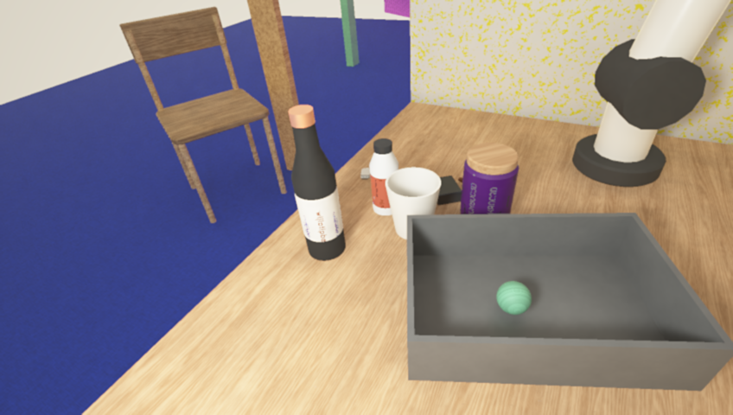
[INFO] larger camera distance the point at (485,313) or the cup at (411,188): The cup at (411,188)
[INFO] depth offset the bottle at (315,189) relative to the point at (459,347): 12.5cm
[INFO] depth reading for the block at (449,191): 66.5cm
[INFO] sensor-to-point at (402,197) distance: 54.7cm
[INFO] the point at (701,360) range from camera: 36.4cm
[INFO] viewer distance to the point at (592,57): 80.3cm
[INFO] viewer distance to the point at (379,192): 63.5cm
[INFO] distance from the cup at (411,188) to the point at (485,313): 22.7cm
